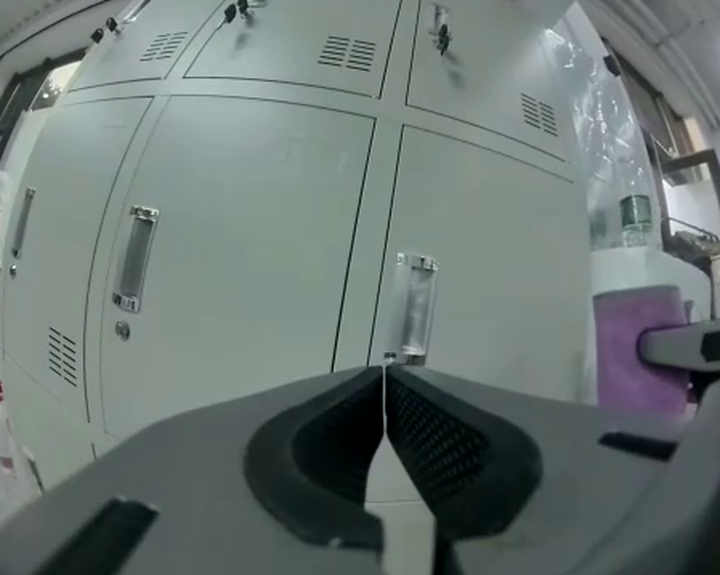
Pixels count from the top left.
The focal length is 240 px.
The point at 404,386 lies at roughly 9.9cm from the camera.
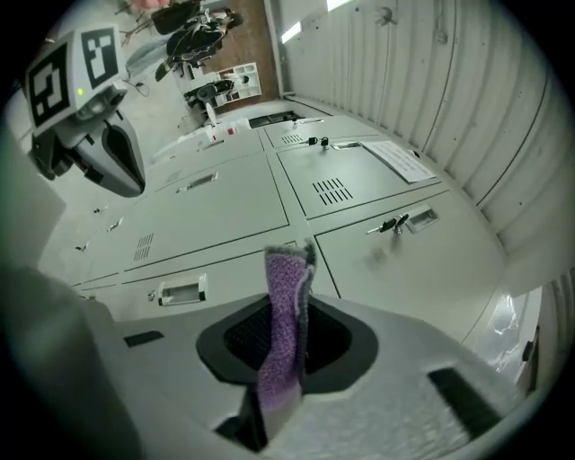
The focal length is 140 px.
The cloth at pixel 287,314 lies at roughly 8.0cm from the camera.
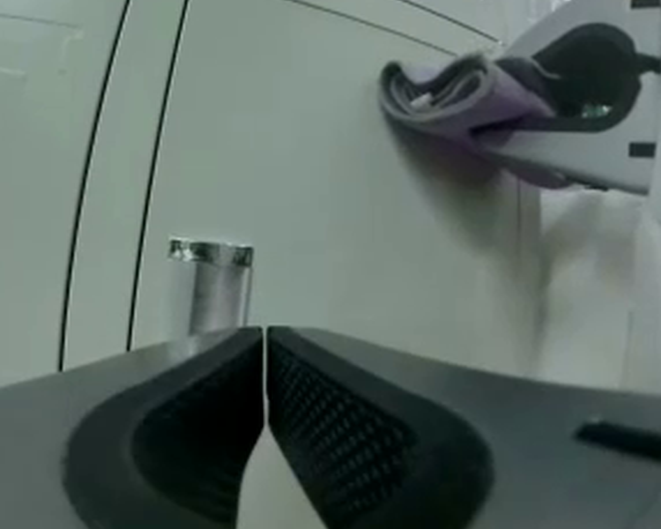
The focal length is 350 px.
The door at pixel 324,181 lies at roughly 18.8cm from the camera.
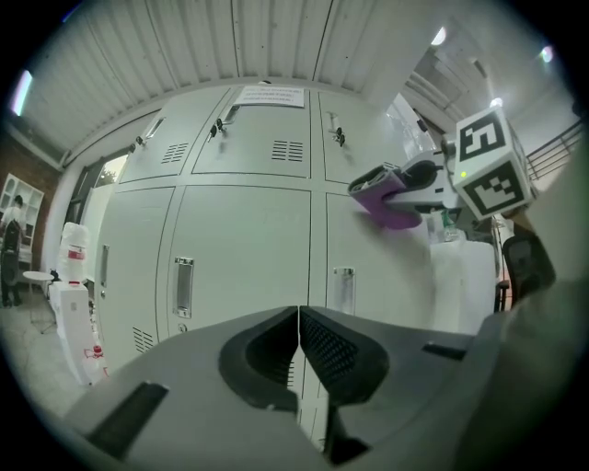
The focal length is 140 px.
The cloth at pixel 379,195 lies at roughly 19.7cm from the camera.
